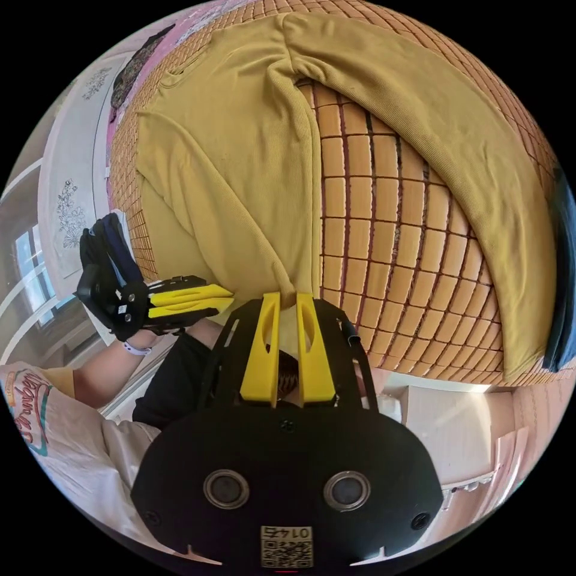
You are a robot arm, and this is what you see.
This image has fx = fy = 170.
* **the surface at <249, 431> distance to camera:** 4.1 centimetres.
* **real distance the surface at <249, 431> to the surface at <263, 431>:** 0.4 centimetres.
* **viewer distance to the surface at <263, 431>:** 4.2 centimetres.
